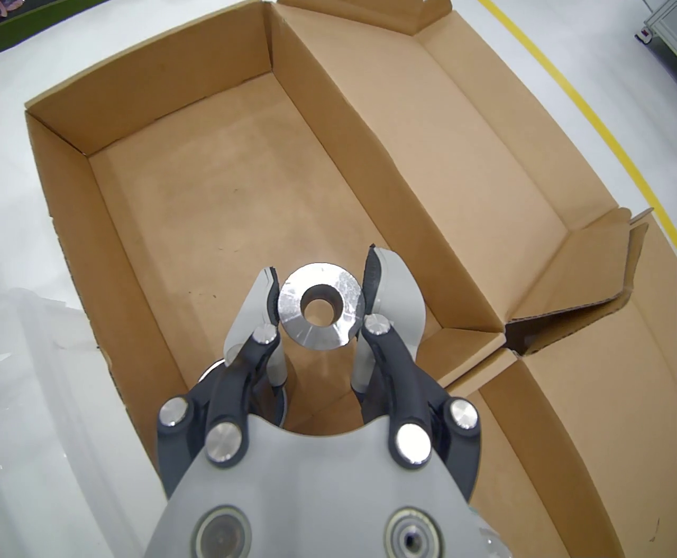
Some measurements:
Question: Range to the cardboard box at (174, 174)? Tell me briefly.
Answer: Maybe 22.8 centimetres.

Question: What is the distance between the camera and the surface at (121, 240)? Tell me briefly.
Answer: The surface at (121, 240) sits about 21.4 centimetres away.

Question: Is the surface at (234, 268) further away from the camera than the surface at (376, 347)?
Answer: Yes

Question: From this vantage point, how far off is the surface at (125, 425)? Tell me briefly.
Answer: Approximately 13.0 centimetres.

